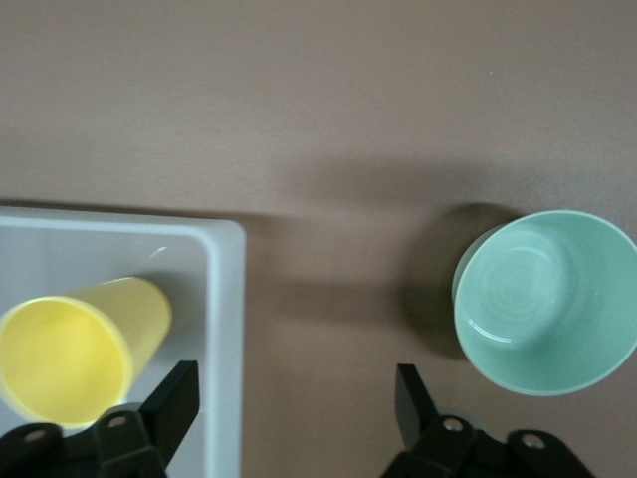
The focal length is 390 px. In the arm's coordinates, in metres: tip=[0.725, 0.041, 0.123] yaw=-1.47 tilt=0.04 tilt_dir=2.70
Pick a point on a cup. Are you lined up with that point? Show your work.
Cup: pixel (76, 348)
Where the gripper would land: (311, 305)
Offset right in the picture ≈ -0.161 m
Offset up in the picture ≈ -0.019 m
Picture right, in the arm's axes = (cos(yaw), sin(yaw)) = (cos(-1.47), sin(-1.47)) = (0.101, -0.995)
Picture up, in the arm's axes = (-sin(yaw), cos(yaw)) = (0.995, 0.101)
Move = offset right × picture right + offset up × picture up = -0.161 × (0.101, -0.995) + (-0.019) × (0.995, 0.101) = (-0.035, 0.158) m
Target = tip + move = (0.725, 0.041) + (-0.035, 0.158) = (0.690, 0.199) m
Distance to move = √((-0.035)² + 0.158²) = 0.162 m
Lined up (within 0.02 m)? 0.162 ≥ 0.02, so no
